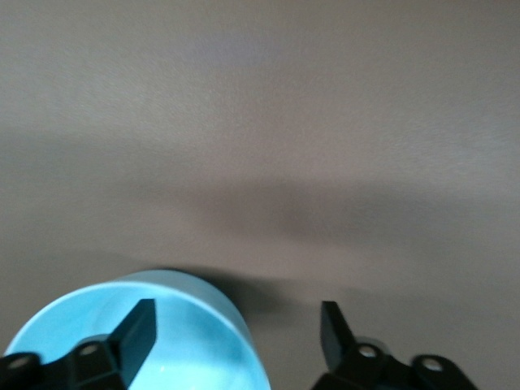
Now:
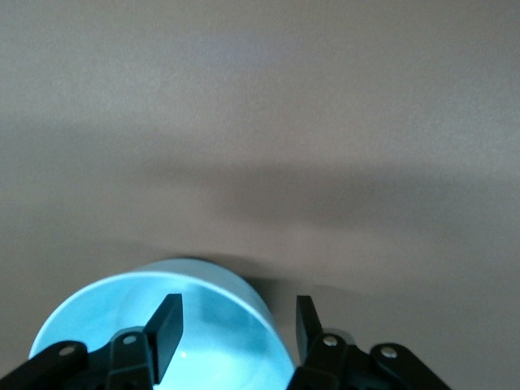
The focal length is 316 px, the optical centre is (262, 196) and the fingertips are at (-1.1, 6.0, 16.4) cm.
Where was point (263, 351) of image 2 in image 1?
[239, 361]
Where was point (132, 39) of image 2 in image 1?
[119, 57]
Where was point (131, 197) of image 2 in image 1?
[112, 209]
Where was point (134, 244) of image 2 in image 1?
[113, 255]
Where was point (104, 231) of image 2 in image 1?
[84, 241]
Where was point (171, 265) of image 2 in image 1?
[149, 276]
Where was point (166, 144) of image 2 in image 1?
[149, 157]
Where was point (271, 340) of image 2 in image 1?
[246, 350]
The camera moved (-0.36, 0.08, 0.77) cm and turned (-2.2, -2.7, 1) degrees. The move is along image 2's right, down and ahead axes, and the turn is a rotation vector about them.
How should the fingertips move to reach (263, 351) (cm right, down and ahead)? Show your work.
Match in image 1: (239, 361)
Lens distortion: small
Without the rotation = (239, 361) rotated by (2.2, 2.7, -1) degrees = (257, 346)
Disparity in x = 257 - 263 = -6 px, too small to triangulate
Estimated depth ≈ 17.4 cm
Right of the camera = (x - centre x) · depth / focal length = (263 - 262) · 17.4 / 316 = 0.1 cm
Down from the camera = (y - centre y) · depth / focal length = (351 - 196) · 17.4 / 316 = 8.5 cm
Offset = (right, down, depth) - fingertips = (0.1, 8.5, 17.4) - (-1.1, 6.0, 16.4) = (1.2, 2.5, 1.0) cm
Would the fingertips close on that exact spot? no
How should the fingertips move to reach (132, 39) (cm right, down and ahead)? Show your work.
Match in image 1: (119, 57)
Lens distortion: small
Without the rotation = (119, 57) rotated by (2.2, 2.7, -1) degrees = (132, 48)
Disparity in y = 48 - 39 = 9 px, too small to triangulate
Estimated depth ≈ 15.2 cm
Right of the camera ≈ -6.3 cm
Down from the camera ≈ -7.7 cm
Offset = (right, down, depth) - fingertips = (-6.3, -7.7, 15.2) - (-1.1, 6.0, 16.4) = (-5.2, -13.7, -1.2) cm
Would the fingertips close on that exact spot? no
